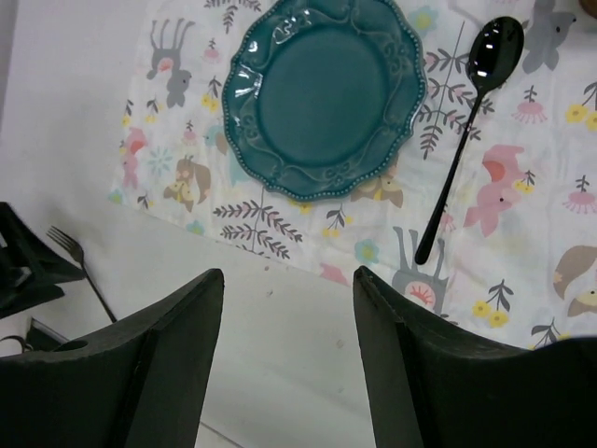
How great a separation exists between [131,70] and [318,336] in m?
0.405

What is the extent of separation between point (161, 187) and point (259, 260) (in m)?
0.163

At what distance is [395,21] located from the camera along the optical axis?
31.6 centimetres

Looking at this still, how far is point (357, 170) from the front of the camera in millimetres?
335

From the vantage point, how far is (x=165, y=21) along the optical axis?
44.6cm

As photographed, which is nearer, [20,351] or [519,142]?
[519,142]

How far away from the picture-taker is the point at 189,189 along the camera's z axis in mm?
436

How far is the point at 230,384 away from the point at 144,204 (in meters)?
0.244

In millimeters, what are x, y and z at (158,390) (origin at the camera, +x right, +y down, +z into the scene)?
(-32, 36, 81)

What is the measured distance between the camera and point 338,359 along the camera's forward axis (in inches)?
14.45

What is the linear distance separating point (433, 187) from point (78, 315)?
50.7 cm

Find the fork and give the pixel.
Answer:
(79, 261)

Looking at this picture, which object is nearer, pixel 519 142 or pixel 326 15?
pixel 519 142

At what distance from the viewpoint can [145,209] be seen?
466mm

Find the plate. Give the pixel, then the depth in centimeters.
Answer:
(322, 93), 36.1 centimeters

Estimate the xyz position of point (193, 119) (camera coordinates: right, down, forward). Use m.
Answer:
(-0.126, -0.126, 0.433)

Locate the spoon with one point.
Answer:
(494, 54)

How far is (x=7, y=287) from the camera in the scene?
37.0 cm

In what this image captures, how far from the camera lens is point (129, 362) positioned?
6.8 cm

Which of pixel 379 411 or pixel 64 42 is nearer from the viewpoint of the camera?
pixel 379 411
